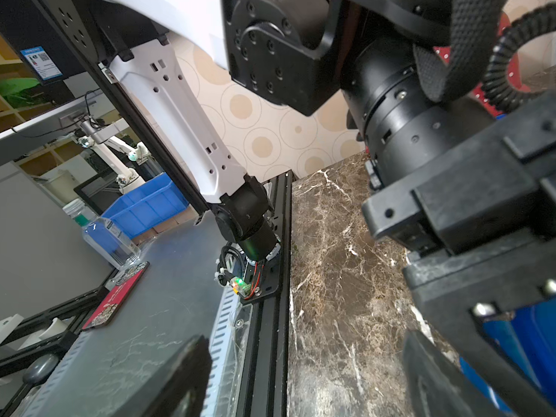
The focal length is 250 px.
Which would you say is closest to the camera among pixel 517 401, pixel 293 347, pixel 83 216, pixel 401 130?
pixel 517 401

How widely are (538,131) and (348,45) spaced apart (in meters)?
0.107

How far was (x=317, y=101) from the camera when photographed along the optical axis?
14.9 cm

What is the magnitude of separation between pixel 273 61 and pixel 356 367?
0.920 ft

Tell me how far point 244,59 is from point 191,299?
44.4cm

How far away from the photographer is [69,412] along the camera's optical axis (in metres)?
0.437

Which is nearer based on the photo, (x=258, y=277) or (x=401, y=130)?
(x=401, y=130)

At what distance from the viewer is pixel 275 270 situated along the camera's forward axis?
1.404 ft

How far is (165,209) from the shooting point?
0.787m

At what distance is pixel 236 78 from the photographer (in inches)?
6.68

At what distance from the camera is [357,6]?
12.2cm

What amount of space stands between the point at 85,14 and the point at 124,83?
6.4 cm

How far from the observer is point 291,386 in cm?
28.9

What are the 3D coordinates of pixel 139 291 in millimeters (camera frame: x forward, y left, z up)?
(626, 313, -177)

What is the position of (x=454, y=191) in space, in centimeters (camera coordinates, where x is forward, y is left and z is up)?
(7.0, -5.3, 0.5)

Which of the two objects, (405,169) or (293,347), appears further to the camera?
(293,347)

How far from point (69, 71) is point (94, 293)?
0.543m

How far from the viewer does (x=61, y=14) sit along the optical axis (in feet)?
0.843

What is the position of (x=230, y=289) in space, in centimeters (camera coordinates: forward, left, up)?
(46.4, 8.1, -13.4)

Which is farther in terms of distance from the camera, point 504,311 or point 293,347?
point 293,347

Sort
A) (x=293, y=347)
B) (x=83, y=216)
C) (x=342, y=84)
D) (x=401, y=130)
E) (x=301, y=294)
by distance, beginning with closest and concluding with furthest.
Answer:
(x=401, y=130) < (x=342, y=84) < (x=293, y=347) < (x=301, y=294) < (x=83, y=216)

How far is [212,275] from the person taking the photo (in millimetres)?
525

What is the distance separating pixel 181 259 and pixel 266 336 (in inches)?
14.40
